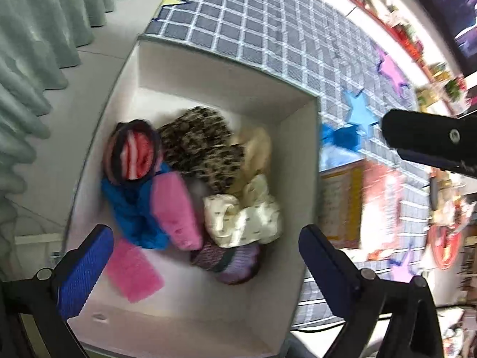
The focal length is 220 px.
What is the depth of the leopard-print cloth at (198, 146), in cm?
22.8
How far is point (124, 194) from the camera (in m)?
0.193
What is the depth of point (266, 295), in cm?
20.6
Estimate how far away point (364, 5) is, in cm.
92.5
